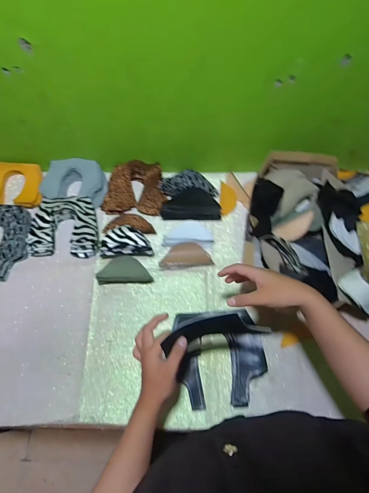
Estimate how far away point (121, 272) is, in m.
0.668
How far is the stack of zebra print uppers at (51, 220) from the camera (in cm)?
73.8
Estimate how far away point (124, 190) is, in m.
0.752
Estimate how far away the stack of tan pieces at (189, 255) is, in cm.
71.1
